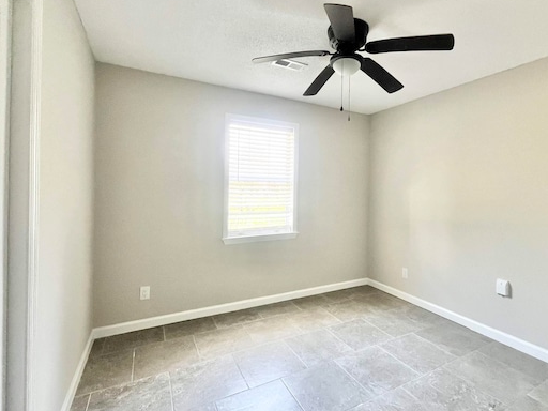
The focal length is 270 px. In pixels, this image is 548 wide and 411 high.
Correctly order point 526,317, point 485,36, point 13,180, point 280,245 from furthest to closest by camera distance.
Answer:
point 280,245, point 526,317, point 485,36, point 13,180

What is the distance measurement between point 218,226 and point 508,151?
9.48ft

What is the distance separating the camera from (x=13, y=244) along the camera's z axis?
1.16 meters

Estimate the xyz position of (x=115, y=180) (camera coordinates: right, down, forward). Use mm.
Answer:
(-1425, -242, 2662)

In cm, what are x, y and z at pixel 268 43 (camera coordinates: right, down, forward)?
(-3, -124, 203)

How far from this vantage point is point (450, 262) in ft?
9.13

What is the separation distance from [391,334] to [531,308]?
1.18m

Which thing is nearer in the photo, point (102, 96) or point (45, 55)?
point (45, 55)

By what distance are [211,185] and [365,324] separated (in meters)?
2.13

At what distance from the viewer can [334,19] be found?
4.39ft

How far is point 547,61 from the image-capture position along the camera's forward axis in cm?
193

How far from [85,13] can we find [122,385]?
2.47 metres

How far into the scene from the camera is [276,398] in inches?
72.2

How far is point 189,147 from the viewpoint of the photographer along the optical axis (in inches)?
113

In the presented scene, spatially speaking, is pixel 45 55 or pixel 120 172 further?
pixel 120 172

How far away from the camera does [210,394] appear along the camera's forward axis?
191 centimetres

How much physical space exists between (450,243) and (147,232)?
3.09 metres

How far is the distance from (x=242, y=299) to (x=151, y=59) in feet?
8.37

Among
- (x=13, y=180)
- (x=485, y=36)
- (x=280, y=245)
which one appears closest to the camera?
(x=13, y=180)

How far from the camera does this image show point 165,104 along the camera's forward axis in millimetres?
2768

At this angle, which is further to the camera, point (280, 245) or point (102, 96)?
point (280, 245)

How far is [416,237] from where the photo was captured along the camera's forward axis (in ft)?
10.4

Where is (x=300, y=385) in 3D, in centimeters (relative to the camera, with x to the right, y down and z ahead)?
(20, 123, 194)
